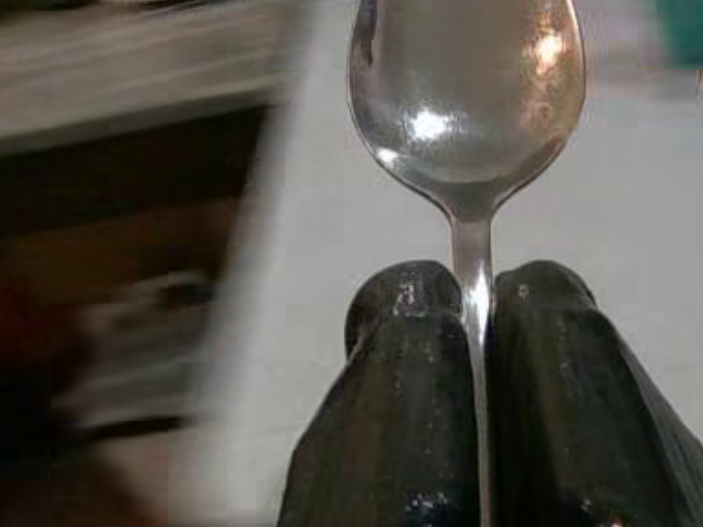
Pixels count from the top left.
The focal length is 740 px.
Depth estimate for the steel spoon @ (467, 35), please. (in inches) Just the number.
4.7

what depth is the surface at (249, 388) at
(in inches) Just the number.
9.0

The surface at (683, 357) from the steel spoon @ (467, 35), distance? (in inches) Just the number.
4.9

Roughly how much farther back than the surface at (700, 467) is the surface at (683, 357)? (in inches) Just the number.
5.3

Estimate the distance between the camera and the surface at (665, 438). (in inches) Just the number.
2.5

I'd like the distance from the camera to the surface at (577, 376). (in inches) Just the number.
2.7

Which is further off, the surface at (310, 388) or the surface at (650, 419)?
surface at (310, 388)

how far apart the surface at (700, 467) and the surface at (577, 376)
(in inches) Just the number.
0.5

